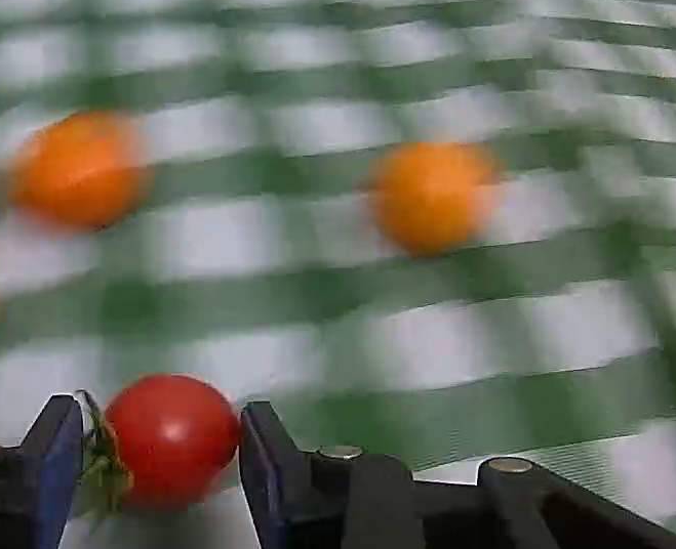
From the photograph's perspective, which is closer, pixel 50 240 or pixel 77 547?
pixel 77 547

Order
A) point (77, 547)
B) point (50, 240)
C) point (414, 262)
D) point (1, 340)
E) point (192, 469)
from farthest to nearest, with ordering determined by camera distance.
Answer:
1. point (414, 262)
2. point (50, 240)
3. point (1, 340)
4. point (77, 547)
5. point (192, 469)

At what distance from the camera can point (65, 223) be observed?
0.238 metres

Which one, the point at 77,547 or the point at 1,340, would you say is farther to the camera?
the point at 1,340

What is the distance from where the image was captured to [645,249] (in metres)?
0.276

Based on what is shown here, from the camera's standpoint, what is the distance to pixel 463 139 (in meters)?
0.315

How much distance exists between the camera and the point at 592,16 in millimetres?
433

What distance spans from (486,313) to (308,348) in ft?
0.206

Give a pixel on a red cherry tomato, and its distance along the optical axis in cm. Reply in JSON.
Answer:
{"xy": [172, 439], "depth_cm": 13.0}

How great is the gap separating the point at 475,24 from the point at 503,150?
10.7cm

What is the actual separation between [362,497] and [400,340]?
0.144 metres

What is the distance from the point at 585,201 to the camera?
293 millimetres

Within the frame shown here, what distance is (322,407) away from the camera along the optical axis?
209 mm

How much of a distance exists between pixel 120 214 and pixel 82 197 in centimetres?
1.5

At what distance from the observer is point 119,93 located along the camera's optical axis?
0.973ft

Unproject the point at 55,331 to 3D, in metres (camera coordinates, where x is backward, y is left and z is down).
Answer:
(-0.212, 0.081, 0.017)

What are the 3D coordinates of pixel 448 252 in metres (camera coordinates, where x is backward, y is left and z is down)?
(-0.266, -0.039, -0.007)

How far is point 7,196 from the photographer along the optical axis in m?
0.246
